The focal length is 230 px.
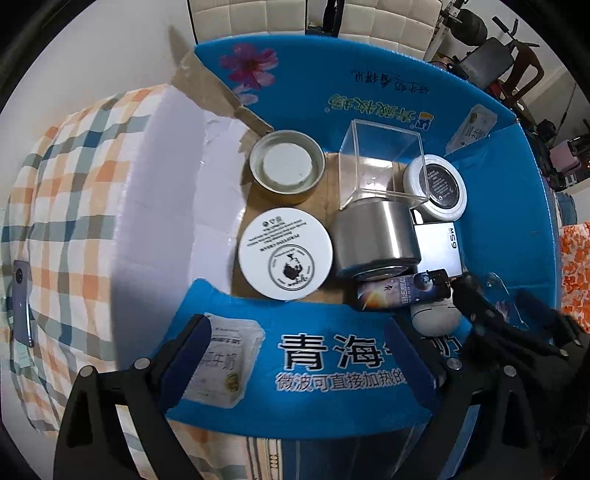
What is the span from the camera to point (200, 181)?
0.167 metres

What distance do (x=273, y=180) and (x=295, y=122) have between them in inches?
2.56

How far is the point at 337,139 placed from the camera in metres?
0.206

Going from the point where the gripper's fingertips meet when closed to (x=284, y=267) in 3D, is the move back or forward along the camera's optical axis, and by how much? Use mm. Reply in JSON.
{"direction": "forward", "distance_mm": 30}

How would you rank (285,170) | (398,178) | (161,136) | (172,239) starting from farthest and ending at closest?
(398,178) > (285,170) > (172,239) > (161,136)

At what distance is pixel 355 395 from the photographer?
10.7 cm

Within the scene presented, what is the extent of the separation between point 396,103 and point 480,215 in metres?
0.149

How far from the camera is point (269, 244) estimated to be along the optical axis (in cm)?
16.2

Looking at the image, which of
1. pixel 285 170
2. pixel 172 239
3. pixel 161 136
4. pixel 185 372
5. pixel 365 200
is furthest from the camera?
pixel 285 170

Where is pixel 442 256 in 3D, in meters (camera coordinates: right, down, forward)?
(0.133, 0.005, 0.175)

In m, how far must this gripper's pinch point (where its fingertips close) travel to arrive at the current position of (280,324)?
0.045

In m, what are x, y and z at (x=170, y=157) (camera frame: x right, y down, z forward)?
(-0.086, -0.064, 0.128)

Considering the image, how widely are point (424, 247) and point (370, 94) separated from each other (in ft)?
0.476

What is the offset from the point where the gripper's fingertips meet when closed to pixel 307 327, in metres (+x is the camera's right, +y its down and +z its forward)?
(0.009, 0.024, 0.036)

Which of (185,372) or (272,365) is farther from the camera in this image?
(272,365)

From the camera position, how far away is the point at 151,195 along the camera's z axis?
0.116 meters

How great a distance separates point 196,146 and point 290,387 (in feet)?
0.599

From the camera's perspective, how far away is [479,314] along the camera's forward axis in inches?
4.00

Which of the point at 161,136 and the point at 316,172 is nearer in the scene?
the point at 161,136

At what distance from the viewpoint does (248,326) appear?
0.162m

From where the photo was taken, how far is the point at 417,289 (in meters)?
0.163

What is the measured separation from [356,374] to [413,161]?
198 millimetres

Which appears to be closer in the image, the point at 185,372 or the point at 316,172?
the point at 185,372

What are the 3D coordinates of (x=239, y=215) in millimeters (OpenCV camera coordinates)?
(-53, -33, 201)

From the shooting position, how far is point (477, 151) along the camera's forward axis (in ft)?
0.584

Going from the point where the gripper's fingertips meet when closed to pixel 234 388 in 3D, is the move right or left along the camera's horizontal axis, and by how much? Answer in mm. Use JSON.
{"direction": "left", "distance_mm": 34}

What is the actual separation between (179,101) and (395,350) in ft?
0.676
